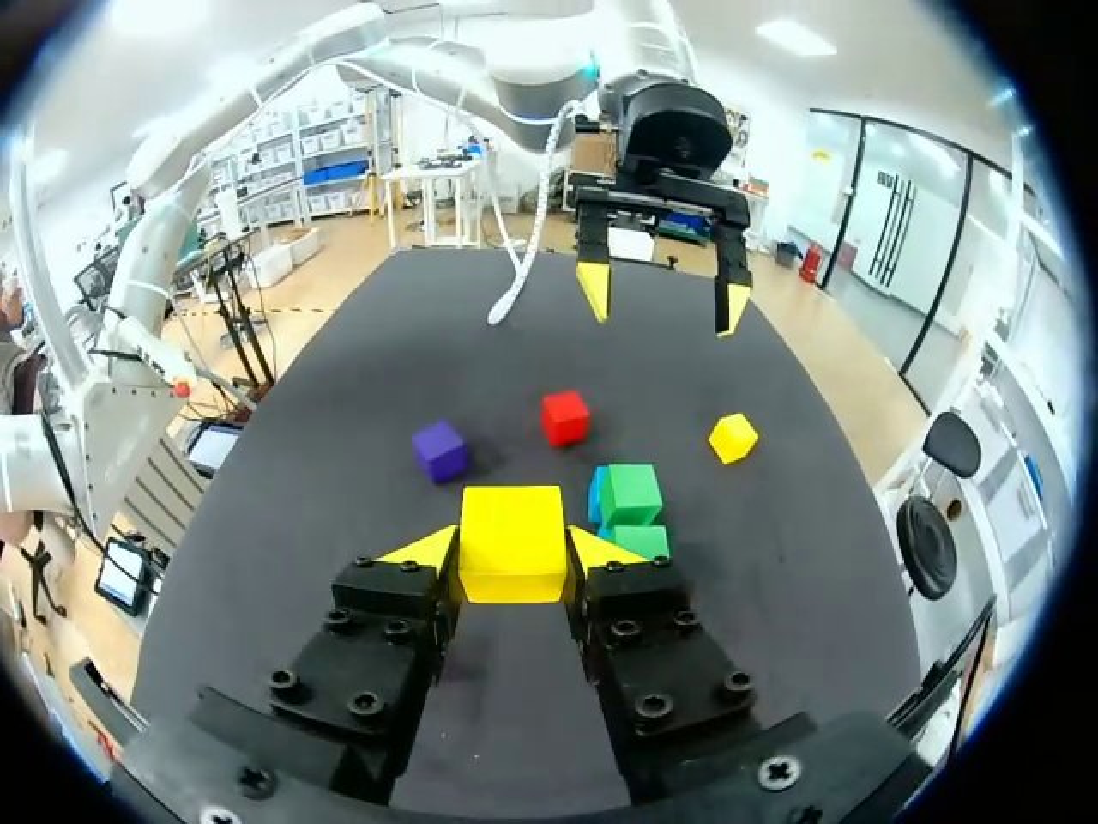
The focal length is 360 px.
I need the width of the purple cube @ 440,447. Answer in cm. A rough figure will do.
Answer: 3 centimeters
